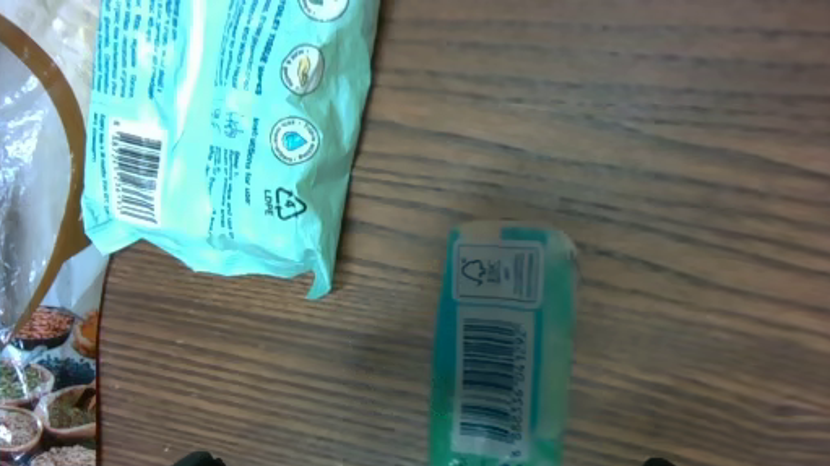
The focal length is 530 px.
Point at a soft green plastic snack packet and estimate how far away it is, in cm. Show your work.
Position in the image: (231, 78)
Opposite edges: (90, 118), (353, 149)
Apparent size = √((353 − 90)² + (149 − 118)²) = 265 px
Real size ≈ 7.2 cm
Depth = focal length × real size / apparent size = 530 × 7.2 / 265 = 14.4 cm
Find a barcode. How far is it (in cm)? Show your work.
Position in the image: (491, 413)
Opposite edges: (489, 454), (496, 310)
Apparent size = √((496 − 489)² + (454 − 310)²) = 144 px
Real size ≈ 3.1 cm
Depth = focal length × real size / apparent size = 530 × 3.1 / 144 = 11.4 cm
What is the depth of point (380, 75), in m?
0.155
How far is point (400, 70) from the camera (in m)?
0.154
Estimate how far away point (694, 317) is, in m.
0.151
